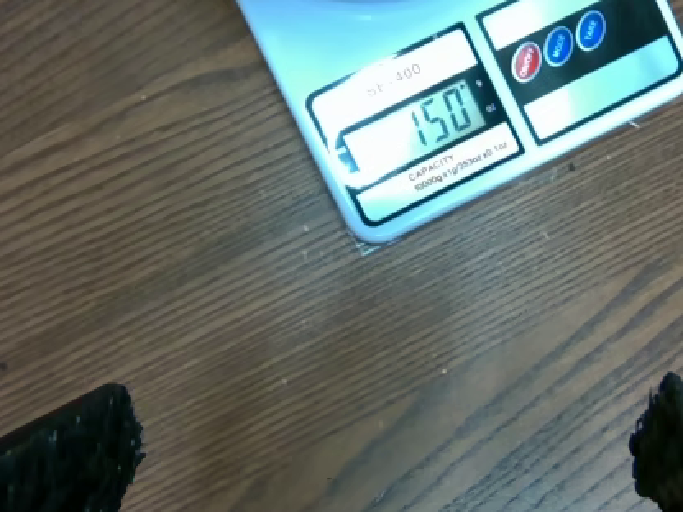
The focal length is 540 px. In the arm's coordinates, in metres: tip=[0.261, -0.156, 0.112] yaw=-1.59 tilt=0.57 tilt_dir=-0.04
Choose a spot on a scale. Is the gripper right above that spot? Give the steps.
Scale: pixel (468, 48)
Where the gripper would land: (392, 346)
Offset right in the image: about 0.028 m
Offset up in the image: about 0.115 m
Image right, in the arm's axes = (cos(yaw), sin(yaw)) = (cos(-1.59), sin(-1.59)) = (-0.019, -1.000)
Image up, in the arm's axes = (-sin(yaw), cos(yaw)) = (1.000, -0.019)
Move = offset right * image right + offset up * image up = 0.028 * (-0.019, -1.000) + 0.115 * (1.000, -0.019) = (0.114, -0.030) m
Goal = tip + move = (0.261, -0.156) + (0.114, -0.030) = (0.375, -0.186) m
Distance to move = sqrt(0.114^2 + (-0.030)^2) = 0.118 m
Lined up (within 0.02 m)? 0.118 >= 0.02, so no
